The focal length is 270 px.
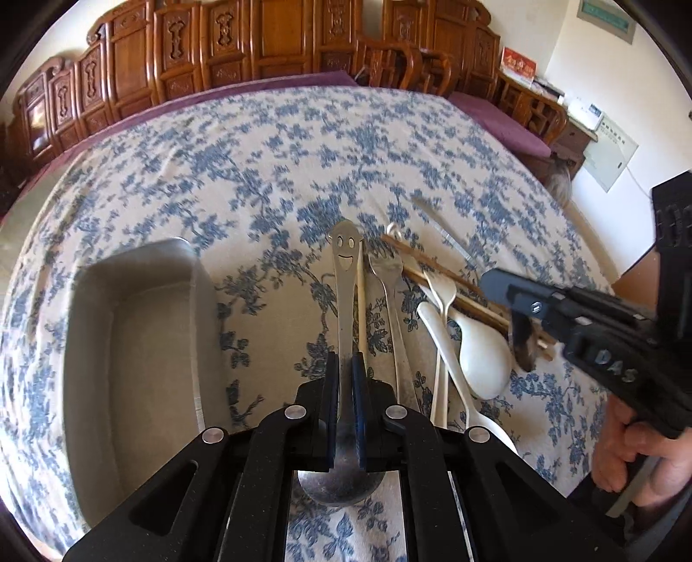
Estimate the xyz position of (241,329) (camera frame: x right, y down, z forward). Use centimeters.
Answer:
(-7.8, 2.6, 18.7)

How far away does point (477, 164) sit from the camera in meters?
0.354

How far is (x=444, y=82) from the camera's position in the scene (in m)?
0.569

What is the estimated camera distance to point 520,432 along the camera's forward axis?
0.162 meters

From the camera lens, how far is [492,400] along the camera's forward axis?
0.177 m

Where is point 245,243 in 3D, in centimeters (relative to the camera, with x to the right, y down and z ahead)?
(-9.1, -4.7, 22.8)

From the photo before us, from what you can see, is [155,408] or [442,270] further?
[442,270]

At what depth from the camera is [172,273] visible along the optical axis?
7.24 inches

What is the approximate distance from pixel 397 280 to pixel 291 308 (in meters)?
0.091

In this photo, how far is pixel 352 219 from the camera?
0.831 feet

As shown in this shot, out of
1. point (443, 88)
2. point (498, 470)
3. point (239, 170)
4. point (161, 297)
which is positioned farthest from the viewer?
point (443, 88)

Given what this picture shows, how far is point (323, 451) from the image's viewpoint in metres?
0.068

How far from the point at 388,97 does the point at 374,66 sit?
454mm

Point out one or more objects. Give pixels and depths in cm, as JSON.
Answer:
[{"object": "pale chopstick", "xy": [360, 303], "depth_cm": 20.5}, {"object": "metal fork", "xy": [392, 294], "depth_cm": 21.5}, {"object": "blue flowered cloth", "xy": [260, 164], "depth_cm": 28.8}, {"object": "metal knife", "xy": [441, 227], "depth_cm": 26.4}, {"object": "white plastic spoons", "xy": [480, 350], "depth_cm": 17.3}, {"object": "metal tray", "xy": [130, 346], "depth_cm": 16.4}]

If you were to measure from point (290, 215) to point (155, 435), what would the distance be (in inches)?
8.99

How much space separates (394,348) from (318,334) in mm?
57

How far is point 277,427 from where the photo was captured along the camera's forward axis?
7.2cm

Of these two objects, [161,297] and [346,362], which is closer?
[346,362]
